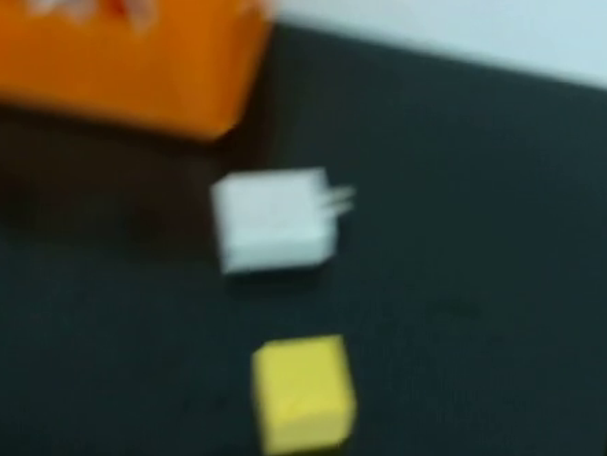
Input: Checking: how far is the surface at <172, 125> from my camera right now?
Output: Depth: 49.0cm.
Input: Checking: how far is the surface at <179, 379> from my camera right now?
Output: Depth: 39.4cm.
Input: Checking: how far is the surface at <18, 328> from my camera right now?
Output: Depth: 40.4cm.
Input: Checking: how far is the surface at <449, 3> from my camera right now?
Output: Depth: 54.6cm.
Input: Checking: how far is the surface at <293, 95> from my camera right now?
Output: Depth: 52.5cm.
